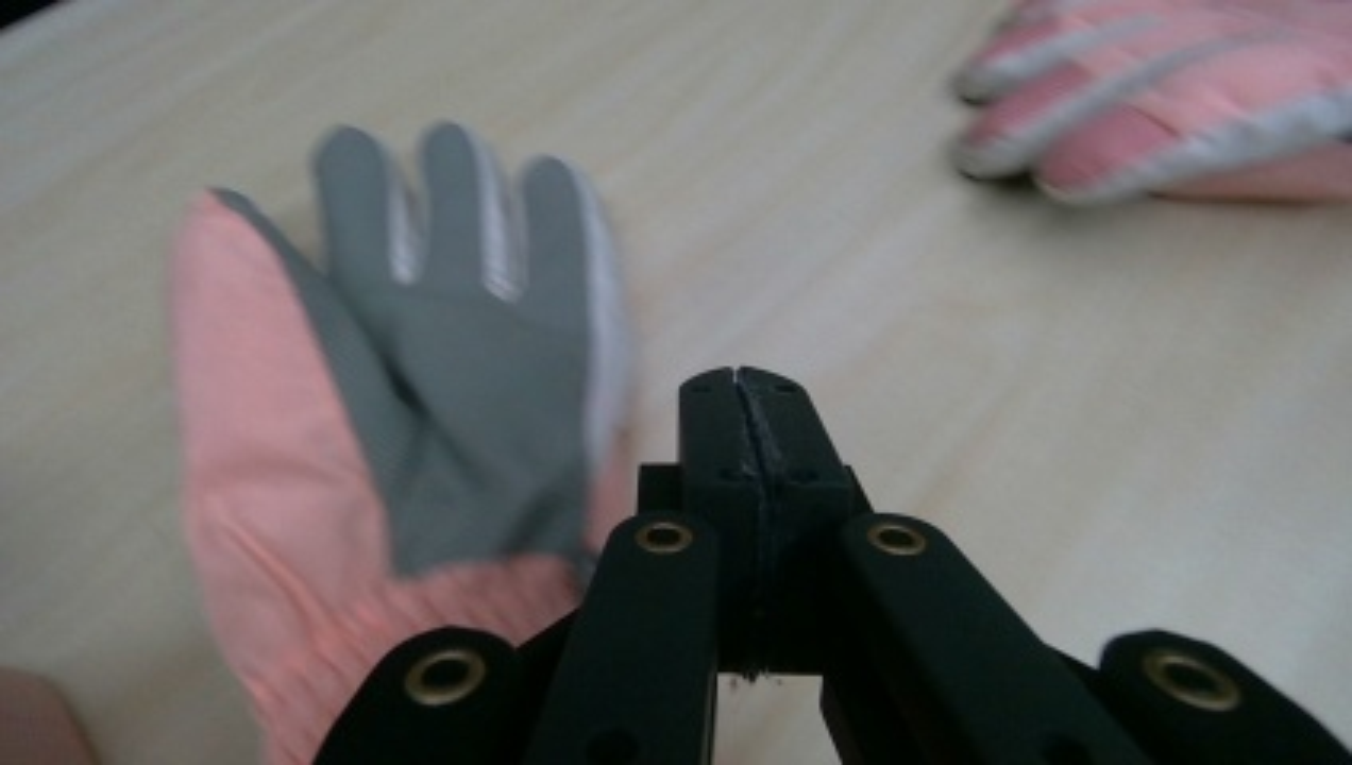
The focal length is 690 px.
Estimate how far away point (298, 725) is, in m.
0.11
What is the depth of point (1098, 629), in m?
0.16
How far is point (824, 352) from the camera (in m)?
0.20
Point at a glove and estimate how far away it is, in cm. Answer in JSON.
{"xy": [400, 384], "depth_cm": 16.7}
